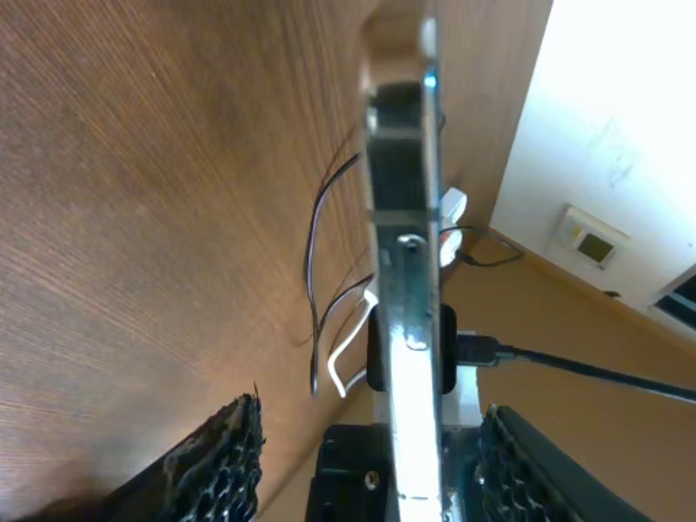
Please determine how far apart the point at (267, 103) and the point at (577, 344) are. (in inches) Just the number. 36.5
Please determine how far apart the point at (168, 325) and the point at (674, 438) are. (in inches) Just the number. 35.7
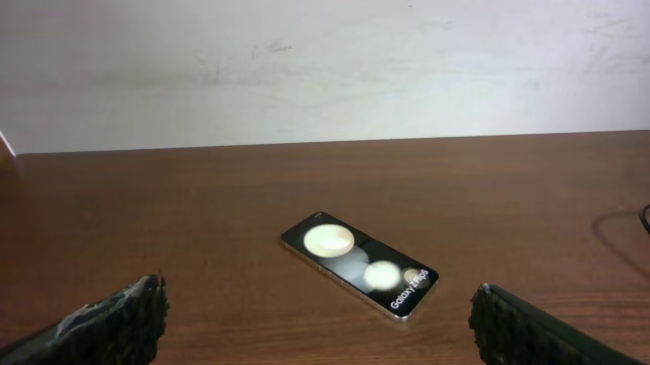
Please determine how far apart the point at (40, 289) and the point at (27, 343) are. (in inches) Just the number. 14.2
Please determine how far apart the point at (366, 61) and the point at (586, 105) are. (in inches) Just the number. 16.8
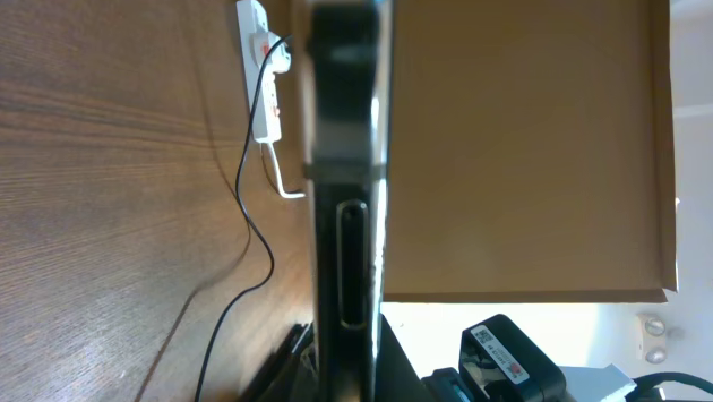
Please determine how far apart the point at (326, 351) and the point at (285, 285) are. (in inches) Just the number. 22.9
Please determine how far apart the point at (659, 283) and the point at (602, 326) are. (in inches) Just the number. 77.2
